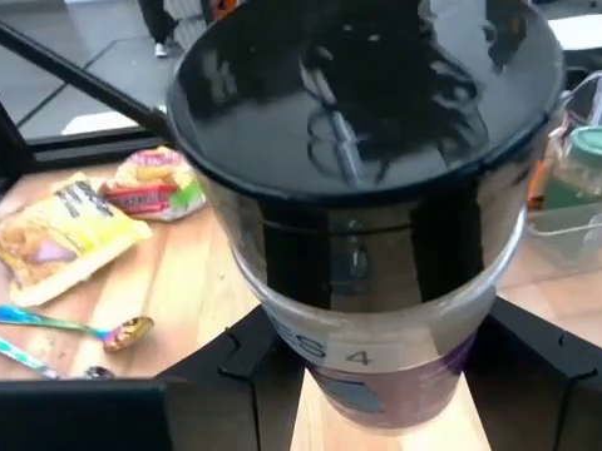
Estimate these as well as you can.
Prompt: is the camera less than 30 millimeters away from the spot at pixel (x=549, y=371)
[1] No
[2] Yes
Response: 1

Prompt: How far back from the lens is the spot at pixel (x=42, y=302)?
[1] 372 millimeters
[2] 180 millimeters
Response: 1

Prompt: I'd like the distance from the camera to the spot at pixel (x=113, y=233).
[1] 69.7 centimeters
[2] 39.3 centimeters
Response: 2

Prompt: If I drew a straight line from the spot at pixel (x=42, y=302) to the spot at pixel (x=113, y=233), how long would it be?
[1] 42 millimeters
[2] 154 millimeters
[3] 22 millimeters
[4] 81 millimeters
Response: 4

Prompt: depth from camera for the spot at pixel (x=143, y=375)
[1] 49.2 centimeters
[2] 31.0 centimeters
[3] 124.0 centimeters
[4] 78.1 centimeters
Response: 2

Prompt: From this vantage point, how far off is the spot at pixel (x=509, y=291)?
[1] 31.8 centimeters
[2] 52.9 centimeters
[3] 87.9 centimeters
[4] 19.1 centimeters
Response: 1

